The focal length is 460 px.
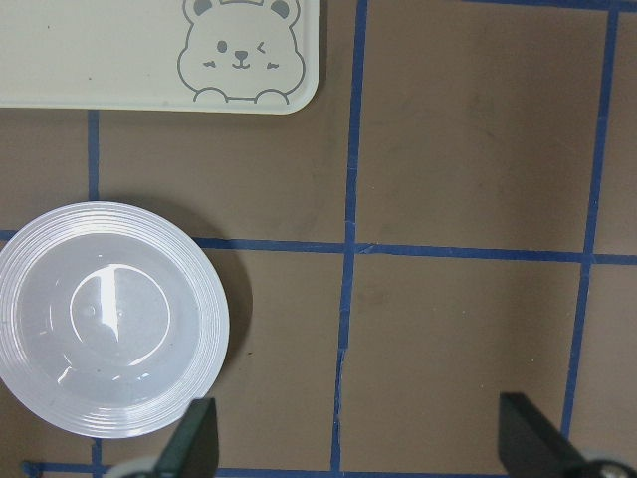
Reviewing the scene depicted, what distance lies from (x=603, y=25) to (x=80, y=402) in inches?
24.16

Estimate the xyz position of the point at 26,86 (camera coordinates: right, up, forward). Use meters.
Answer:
(-0.274, 0.138, 0.420)

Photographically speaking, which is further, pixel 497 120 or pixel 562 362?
pixel 562 362

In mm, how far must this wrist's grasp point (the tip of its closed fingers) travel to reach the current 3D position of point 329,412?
336

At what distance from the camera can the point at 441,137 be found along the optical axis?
440 millimetres

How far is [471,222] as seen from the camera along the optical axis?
1.482 feet

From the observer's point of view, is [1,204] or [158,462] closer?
[158,462]

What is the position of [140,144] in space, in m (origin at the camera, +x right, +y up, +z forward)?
(-0.173, 0.086, 0.432)

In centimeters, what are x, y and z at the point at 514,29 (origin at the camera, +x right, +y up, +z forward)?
(17.7, 19.3, 42.9)

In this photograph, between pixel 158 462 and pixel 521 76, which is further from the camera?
pixel 521 76

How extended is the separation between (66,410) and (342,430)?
270 mm

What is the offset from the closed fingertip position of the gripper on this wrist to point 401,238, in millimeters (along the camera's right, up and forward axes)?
(65, 58, 292)

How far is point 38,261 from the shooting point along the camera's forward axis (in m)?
0.419

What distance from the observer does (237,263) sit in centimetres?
45.0

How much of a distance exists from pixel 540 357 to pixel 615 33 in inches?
12.73

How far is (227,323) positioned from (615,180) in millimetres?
401

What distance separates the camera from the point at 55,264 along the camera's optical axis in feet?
1.394

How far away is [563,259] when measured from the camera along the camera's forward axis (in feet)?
1.507

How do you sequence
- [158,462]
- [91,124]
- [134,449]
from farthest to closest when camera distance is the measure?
1. [134,449]
2. [91,124]
3. [158,462]

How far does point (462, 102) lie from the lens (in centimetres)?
43.6

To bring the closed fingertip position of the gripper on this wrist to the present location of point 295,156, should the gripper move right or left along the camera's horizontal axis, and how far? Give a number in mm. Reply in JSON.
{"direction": "left", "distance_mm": 39}

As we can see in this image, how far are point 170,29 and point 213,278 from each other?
230mm

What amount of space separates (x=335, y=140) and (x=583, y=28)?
256 mm

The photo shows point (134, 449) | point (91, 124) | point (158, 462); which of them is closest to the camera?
point (158, 462)

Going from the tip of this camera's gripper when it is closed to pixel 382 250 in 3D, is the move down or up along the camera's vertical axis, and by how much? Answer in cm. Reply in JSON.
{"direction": "up", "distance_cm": 4.6}

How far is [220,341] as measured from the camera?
434 mm

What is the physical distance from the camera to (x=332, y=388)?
469mm
